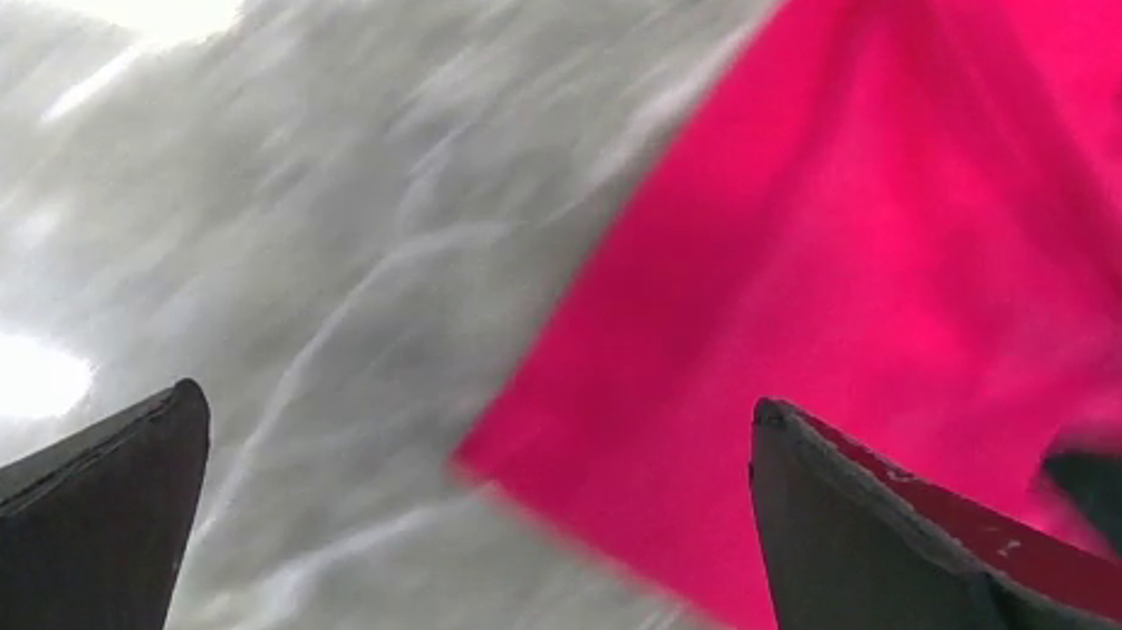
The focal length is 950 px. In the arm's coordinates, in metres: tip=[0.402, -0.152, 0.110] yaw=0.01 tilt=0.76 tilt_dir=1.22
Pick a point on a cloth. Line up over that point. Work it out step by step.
Cloth: at (982, 187)
Going straight down, the gripper lands at: (372, 307)
Gap right in the picture ≈ 0.164 m
Gap up in the picture ≈ 0.029 m
Picture right, in the arm's axes = (cos(yaw), sin(yaw)) = (cos(0.01), sin(0.01)) = (1.000, 0.010)
Picture up, in the arm's axes = (-sin(yaw), cos(yaw)) = (-0.010, 1.000)
Move = gap right · picture right + gap up · picture up = 0.164 · (1.000, 0.010) + 0.029 · (-0.010, 1.000) = (0.164, 0.031) m
New position = tip + move = (0.402, -0.152) + (0.164, 0.031) = (0.566, -0.121) m
Distance to move = √(0.164² + 0.031²) = 0.167 m
Lined up before the move (within 0.02 m)? 0.167 ≥ 0.02, so no
